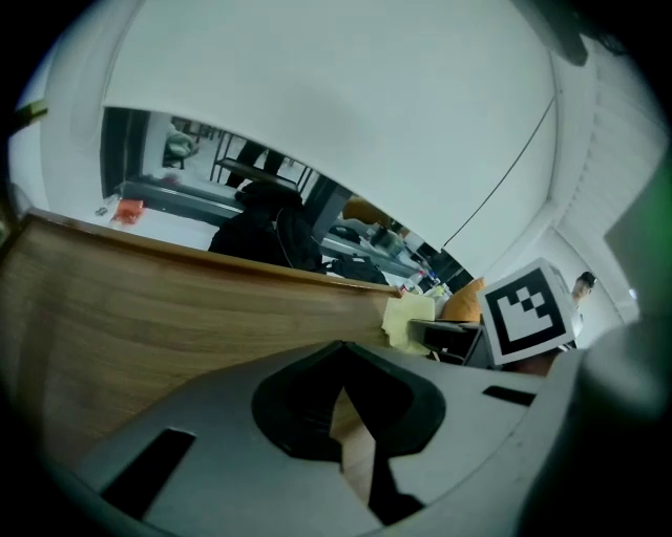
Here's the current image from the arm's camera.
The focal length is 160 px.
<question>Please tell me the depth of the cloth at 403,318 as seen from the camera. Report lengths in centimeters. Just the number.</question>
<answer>22.3</answer>
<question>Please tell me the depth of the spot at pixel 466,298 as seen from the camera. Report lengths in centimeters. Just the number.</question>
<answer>69.8</answer>
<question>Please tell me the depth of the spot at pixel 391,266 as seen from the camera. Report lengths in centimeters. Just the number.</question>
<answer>117.0</answer>
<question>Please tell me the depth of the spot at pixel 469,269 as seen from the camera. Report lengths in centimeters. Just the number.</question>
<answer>144.3</answer>
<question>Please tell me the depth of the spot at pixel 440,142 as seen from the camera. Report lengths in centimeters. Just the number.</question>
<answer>44.5</answer>
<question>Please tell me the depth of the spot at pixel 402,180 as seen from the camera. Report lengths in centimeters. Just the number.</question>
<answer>53.3</answer>
